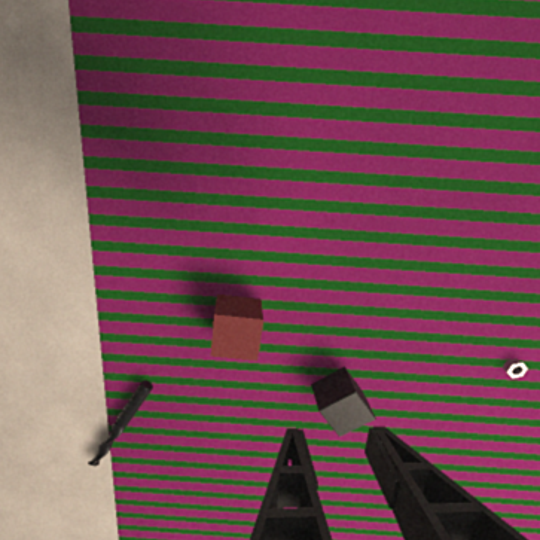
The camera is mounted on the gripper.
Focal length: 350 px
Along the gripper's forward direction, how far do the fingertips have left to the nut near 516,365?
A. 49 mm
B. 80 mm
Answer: B. 80 mm
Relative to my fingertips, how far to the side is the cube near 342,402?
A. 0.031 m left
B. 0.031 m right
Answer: B. 0.031 m right
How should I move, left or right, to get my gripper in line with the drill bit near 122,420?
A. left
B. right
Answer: A. left
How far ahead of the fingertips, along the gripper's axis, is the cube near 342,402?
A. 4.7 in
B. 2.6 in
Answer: B. 2.6 in
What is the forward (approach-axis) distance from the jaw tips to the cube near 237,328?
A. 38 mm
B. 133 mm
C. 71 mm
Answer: C. 71 mm
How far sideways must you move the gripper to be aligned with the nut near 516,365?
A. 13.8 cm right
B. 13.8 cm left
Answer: A. 13.8 cm right
